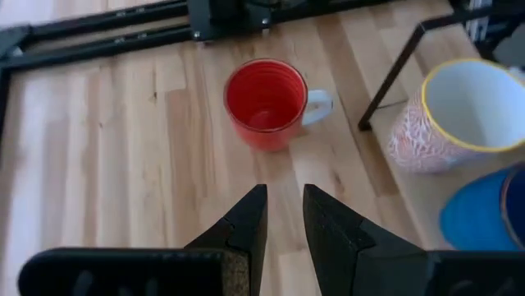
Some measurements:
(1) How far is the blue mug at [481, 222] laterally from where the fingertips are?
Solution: 16.5 centimeters right
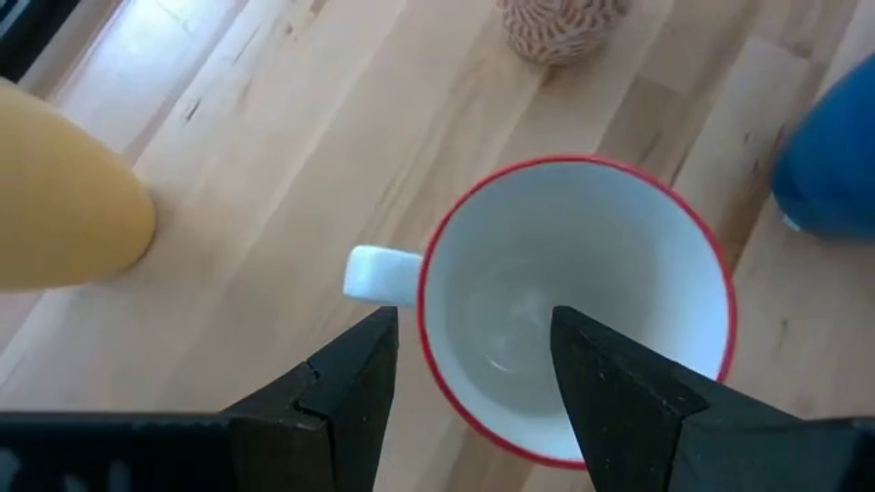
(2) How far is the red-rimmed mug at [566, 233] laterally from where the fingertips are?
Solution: 3.2 centimeters right
